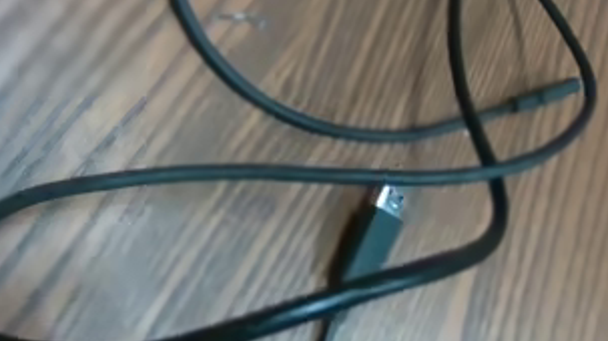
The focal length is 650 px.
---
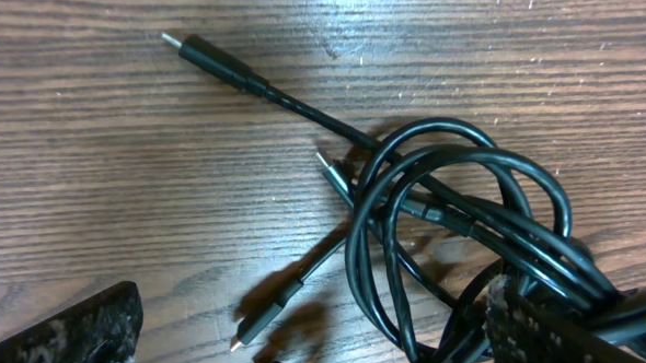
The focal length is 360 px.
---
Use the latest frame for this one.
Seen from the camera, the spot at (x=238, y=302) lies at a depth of 156 mm.
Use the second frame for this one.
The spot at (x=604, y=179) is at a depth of 156 mm.
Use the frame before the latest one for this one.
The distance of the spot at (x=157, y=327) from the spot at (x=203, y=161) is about 48 mm.
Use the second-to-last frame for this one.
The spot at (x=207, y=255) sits 189 mm from the camera.
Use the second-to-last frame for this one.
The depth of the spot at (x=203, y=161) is 193 mm.
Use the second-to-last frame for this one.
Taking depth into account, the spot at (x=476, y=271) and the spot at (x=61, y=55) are 151 mm apart.
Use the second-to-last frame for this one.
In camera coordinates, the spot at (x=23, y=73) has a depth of 175 mm.
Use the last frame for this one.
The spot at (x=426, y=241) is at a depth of 156 mm.
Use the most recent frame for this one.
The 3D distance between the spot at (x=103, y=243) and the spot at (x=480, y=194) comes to 156 mm.
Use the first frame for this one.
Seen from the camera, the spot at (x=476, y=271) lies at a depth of 233 mm.
